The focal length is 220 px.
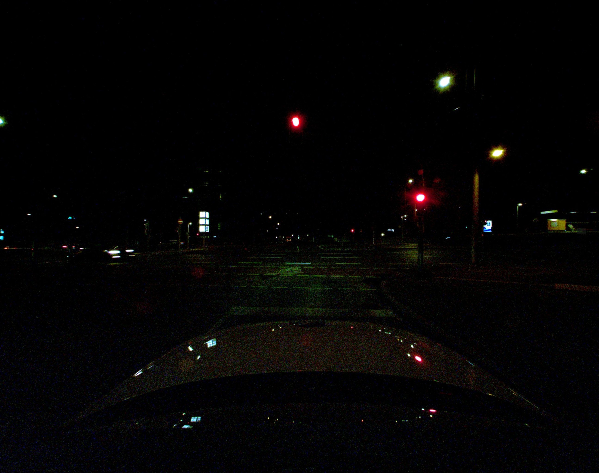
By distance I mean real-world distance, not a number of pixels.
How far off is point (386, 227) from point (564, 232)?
113 ft

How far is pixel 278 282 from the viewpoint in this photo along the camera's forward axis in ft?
25.5

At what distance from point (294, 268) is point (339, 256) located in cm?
722

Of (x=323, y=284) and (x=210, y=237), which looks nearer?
(x=323, y=284)

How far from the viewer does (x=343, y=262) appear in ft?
44.1

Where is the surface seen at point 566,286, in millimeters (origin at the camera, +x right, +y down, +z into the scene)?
(6937, 1333, 5910)

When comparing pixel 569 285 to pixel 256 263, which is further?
pixel 256 263

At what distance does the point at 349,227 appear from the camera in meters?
51.3

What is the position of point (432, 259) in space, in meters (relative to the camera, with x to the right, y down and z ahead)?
(8.38, 1.58, 14.63)

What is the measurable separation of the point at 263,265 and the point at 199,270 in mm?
3218

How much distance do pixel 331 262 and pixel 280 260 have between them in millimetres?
3473

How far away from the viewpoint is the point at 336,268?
11.1 metres

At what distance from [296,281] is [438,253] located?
14.9 metres

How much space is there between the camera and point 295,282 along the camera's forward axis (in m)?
7.77

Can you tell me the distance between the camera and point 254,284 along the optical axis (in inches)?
285

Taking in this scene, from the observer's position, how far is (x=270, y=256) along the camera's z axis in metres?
18.5

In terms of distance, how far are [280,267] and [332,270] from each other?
272cm

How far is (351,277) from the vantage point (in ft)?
28.6

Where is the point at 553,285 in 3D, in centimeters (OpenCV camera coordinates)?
(678, 134, 609)

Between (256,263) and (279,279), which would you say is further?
(256,263)

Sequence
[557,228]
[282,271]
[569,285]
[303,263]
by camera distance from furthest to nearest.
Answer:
[557,228]
[303,263]
[282,271]
[569,285]

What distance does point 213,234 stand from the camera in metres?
60.2

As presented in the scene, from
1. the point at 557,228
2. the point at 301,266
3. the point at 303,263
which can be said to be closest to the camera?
the point at 301,266
